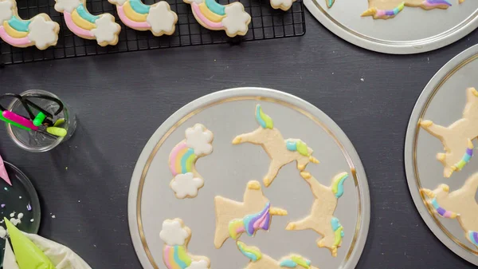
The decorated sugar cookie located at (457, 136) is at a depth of 86.3 centimeters.
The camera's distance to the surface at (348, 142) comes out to 86.2 centimeters.
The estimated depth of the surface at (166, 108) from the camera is 87.0 centimeters.
